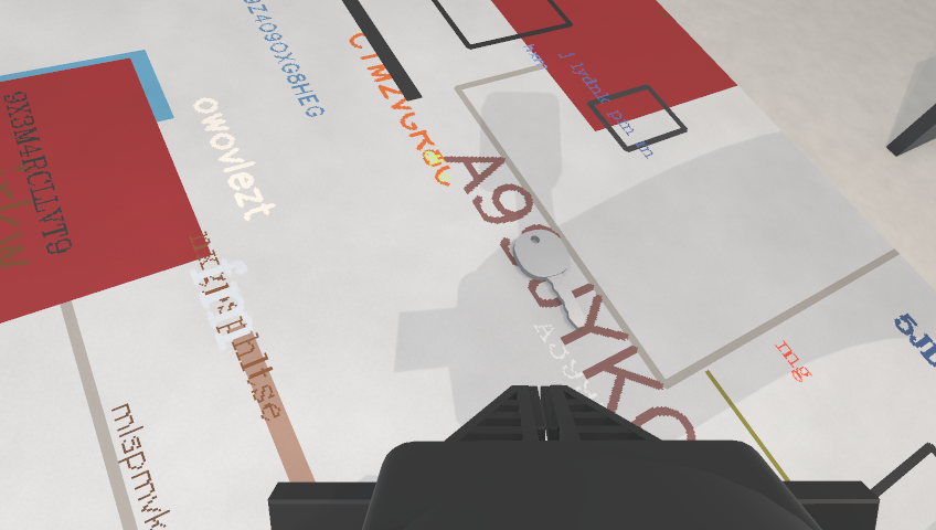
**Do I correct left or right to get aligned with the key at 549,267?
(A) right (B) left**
(A)

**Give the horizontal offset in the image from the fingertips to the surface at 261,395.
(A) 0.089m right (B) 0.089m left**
(B)

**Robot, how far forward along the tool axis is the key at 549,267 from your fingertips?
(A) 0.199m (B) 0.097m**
(B)

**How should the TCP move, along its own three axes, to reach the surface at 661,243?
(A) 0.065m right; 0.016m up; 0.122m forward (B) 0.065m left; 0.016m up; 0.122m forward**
(A)

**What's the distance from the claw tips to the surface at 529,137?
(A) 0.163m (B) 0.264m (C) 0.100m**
(A)

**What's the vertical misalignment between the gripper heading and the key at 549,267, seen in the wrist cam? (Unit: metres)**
0.010m up

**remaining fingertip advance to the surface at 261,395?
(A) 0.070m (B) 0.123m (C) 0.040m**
(C)

